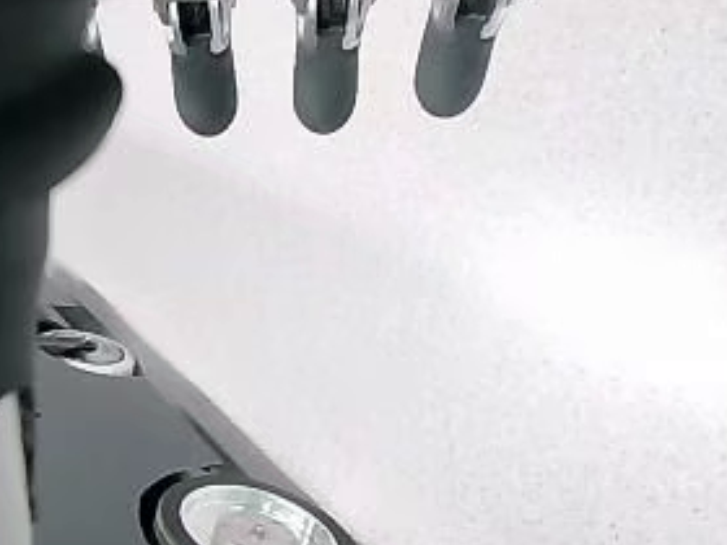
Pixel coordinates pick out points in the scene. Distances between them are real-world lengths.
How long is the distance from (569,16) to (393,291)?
0.764ft

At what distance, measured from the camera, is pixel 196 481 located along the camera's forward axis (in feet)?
2.14

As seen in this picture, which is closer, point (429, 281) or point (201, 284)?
point (429, 281)

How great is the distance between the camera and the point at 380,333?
2.236 ft

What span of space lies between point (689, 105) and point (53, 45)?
524 mm

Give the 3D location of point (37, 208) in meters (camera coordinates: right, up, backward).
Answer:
(-0.024, 0.005, -0.058)

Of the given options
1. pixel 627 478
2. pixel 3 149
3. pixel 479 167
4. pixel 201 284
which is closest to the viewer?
pixel 3 149

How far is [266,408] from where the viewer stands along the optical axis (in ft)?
2.56

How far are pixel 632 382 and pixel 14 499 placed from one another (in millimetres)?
496

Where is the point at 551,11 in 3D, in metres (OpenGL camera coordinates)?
(0.125, 0.179, -0.609)

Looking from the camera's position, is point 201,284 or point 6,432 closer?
point 6,432

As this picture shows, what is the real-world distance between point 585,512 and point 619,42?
0.30 meters

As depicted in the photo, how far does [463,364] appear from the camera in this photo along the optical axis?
0.61 metres

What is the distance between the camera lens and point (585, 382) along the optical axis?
0.54 metres

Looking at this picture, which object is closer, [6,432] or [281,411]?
[6,432]

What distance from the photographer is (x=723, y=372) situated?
49.2 cm

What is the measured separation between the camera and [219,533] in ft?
1.91

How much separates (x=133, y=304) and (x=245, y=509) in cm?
46.4

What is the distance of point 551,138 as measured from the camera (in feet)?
1.95

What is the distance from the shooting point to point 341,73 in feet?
0.62

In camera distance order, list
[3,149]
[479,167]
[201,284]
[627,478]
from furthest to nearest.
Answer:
[201,284]
[479,167]
[627,478]
[3,149]

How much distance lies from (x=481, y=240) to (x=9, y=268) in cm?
57.6

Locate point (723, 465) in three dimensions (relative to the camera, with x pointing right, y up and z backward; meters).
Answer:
(0.190, -0.106, -0.482)
